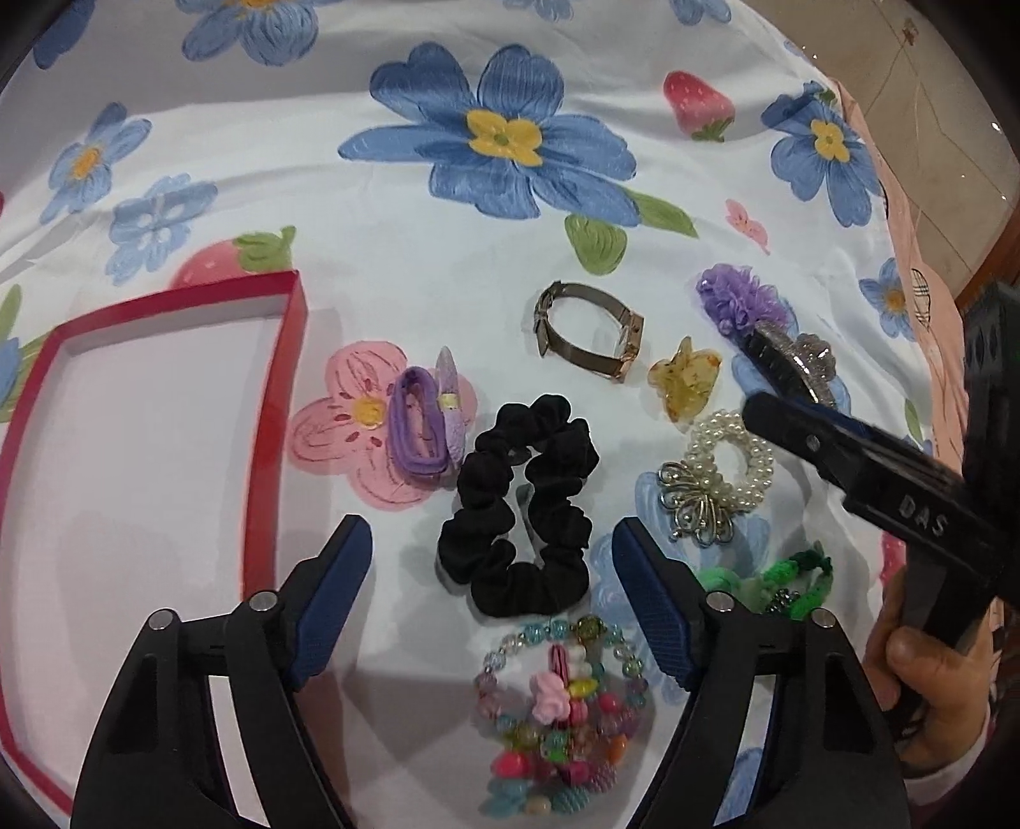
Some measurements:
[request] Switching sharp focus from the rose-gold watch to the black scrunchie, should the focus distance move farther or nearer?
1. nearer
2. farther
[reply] 1
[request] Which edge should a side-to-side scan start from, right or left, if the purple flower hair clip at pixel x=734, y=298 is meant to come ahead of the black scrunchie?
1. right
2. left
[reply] 1
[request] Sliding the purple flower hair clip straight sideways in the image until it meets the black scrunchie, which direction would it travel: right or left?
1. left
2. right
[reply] 1
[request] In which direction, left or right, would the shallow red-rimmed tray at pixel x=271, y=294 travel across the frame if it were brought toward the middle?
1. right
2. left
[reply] 1
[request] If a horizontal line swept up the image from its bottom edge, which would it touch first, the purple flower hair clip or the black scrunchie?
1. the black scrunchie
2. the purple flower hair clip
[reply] 1
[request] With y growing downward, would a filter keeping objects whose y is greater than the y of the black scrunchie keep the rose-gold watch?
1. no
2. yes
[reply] 1
